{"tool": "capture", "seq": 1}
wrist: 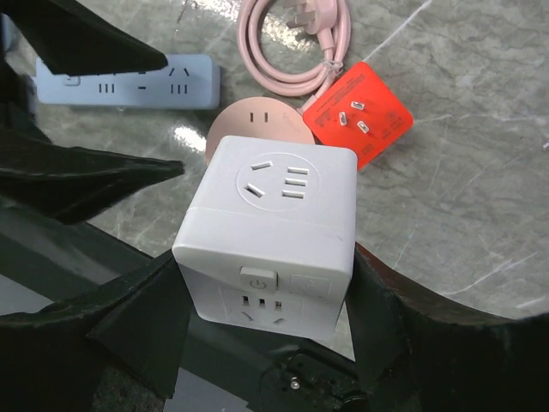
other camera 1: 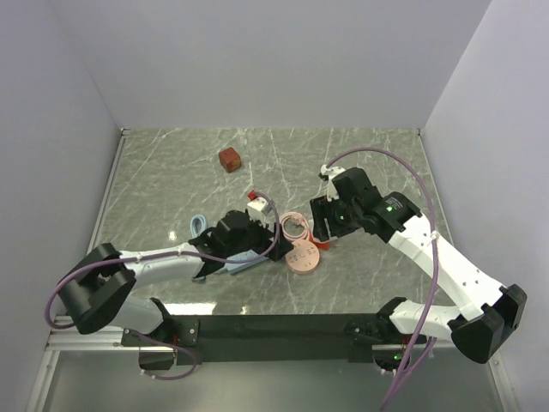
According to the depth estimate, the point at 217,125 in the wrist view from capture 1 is 29.5 centimeters from the camera.
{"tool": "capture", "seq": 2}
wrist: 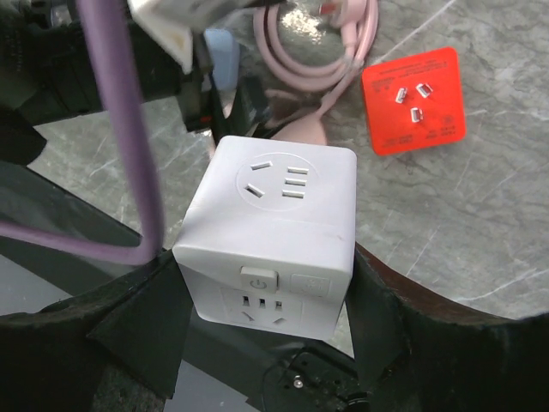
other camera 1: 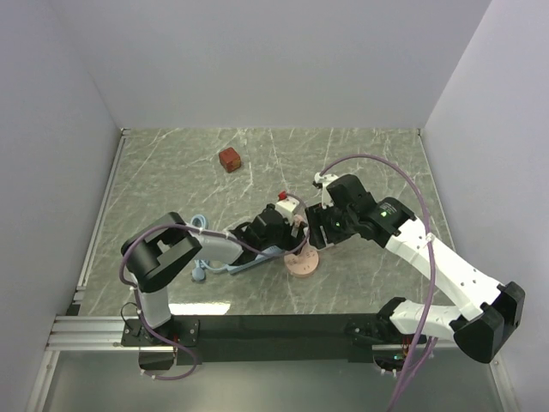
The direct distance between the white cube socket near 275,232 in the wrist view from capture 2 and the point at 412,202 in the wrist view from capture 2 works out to 22.2 centimeters.
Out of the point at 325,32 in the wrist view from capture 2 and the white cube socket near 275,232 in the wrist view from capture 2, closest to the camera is the white cube socket near 275,232 in the wrist view from capture 2.
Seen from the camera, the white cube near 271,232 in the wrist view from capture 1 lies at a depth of 11.0 centimeters.
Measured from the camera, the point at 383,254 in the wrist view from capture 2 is 31.6 centimeters away.
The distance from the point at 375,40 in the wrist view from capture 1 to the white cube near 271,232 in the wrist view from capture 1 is 24.1 centimeters.
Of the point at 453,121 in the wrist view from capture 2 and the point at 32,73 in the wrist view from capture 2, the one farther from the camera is the point at 453,121 in the wrist view from capture 2.
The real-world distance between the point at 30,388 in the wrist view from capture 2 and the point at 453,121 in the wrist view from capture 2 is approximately 24.0 centimeters.
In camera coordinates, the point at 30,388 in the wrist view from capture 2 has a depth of 5.6 centimeters.
